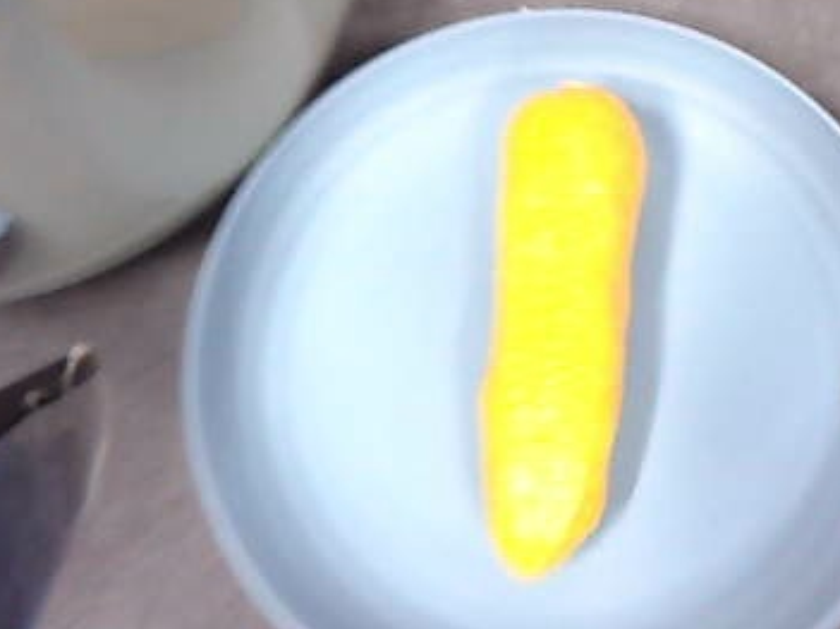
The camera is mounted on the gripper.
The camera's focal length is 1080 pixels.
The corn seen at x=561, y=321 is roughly 3.6 centimeters across.
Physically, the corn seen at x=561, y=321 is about 12.8 centimeters in length.
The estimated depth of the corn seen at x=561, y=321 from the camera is 27.4 centimeters.
